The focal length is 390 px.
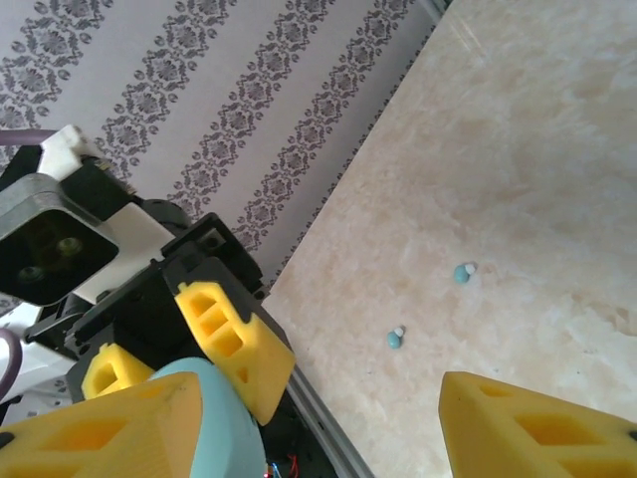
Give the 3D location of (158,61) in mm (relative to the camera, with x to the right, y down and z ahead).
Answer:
(-248, -282, 601)

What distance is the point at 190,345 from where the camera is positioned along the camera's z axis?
0.209 meters

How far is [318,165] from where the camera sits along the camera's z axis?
78.8 cm

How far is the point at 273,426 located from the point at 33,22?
62.5 cm

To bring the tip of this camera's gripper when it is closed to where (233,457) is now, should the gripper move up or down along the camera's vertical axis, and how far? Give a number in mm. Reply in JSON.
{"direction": "down", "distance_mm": 30}

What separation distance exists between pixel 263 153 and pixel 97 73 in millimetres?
286

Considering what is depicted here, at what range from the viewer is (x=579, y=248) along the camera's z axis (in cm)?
37.8

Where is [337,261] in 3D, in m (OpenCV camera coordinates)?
(0.031, 0.030, 0.643)

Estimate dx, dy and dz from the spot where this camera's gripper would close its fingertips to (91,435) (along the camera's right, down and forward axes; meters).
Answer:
(-0.043, 0.000, -0.022)

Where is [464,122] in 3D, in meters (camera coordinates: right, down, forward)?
(0.211, -0.175, 0.566)

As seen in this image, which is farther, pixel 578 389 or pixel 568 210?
pixel 568 210

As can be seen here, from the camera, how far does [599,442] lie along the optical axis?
2.41 inches

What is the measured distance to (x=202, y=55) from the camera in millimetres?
627

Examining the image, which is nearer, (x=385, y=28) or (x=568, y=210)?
(x=568, y=210)

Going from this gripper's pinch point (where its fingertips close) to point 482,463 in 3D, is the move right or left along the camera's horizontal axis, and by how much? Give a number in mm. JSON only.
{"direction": "right", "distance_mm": 30}

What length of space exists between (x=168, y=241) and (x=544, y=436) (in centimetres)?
18.2

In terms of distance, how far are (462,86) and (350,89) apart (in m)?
0.235

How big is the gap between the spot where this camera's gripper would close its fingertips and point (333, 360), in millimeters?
479

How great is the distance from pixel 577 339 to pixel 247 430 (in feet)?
1.107

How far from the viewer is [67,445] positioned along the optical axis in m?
0.068

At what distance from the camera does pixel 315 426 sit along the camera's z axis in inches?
20.73

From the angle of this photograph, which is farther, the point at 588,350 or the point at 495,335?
the point at 495,335

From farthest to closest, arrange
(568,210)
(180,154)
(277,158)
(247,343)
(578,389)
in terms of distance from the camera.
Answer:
1. (277,158)
2. (180,154)
3. (568,210)
4. (578,389)
5. (247,343)

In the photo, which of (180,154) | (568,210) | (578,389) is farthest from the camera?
(180,154)

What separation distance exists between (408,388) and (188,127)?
1.724ft

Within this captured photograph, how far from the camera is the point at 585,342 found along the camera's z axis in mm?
342

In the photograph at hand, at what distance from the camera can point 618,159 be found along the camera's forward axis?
0.387 m
